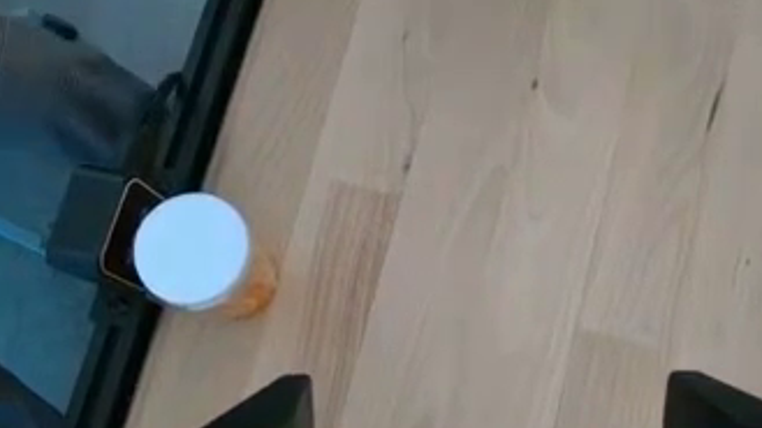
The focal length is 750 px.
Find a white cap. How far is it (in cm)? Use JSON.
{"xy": [191, 248], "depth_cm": 29.4}
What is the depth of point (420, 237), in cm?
36.1
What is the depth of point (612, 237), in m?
0.356
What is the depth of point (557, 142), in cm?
36.7
